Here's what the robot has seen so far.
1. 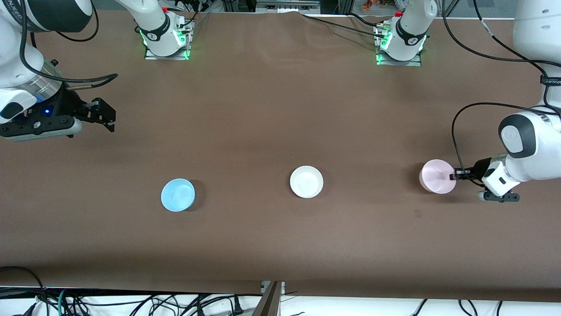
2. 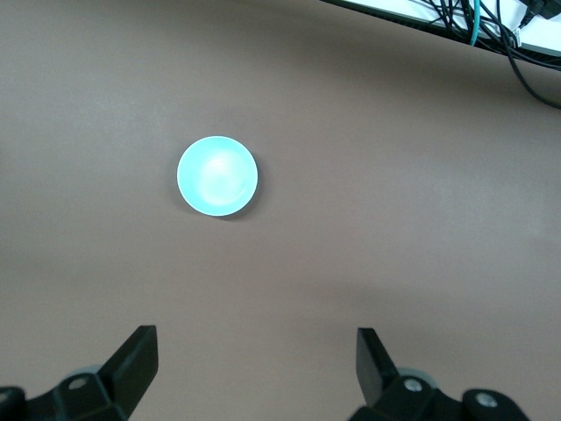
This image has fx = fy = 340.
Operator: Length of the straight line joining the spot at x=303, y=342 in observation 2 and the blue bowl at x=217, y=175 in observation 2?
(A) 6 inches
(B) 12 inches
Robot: (B) 12 inches
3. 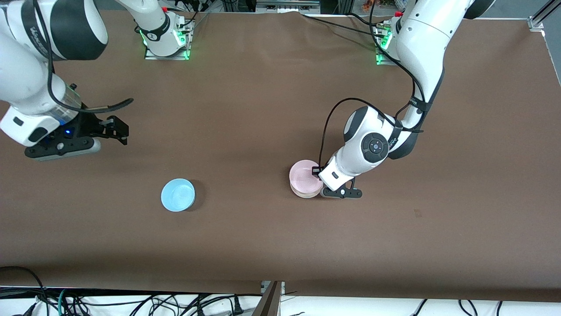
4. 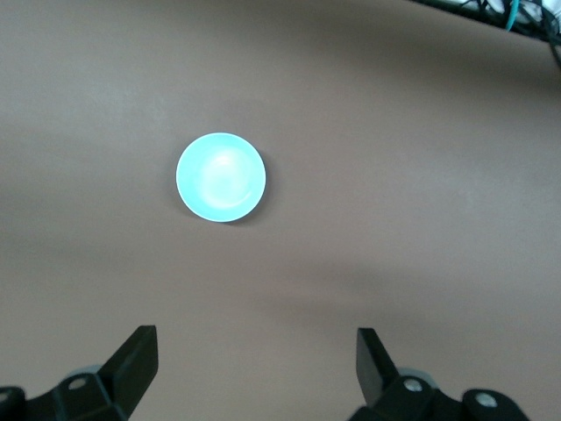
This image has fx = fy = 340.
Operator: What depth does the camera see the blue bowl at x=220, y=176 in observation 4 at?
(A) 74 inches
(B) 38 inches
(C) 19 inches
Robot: (C) 19 inches
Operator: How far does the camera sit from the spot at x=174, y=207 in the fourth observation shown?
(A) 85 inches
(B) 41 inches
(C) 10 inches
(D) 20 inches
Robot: (D) 20 inches
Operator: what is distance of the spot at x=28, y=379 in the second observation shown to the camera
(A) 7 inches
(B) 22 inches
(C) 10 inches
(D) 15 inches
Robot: (B) 22 inches
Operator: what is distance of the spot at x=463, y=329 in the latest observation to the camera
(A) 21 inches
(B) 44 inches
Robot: (A) 21 inches
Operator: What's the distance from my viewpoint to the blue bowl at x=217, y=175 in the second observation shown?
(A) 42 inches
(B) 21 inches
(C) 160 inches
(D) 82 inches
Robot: (B) 21 inches
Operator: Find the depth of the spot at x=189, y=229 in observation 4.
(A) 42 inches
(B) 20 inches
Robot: (B) 20 inches
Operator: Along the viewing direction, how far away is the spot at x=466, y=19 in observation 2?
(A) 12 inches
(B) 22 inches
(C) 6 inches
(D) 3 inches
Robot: (B) 22 inches
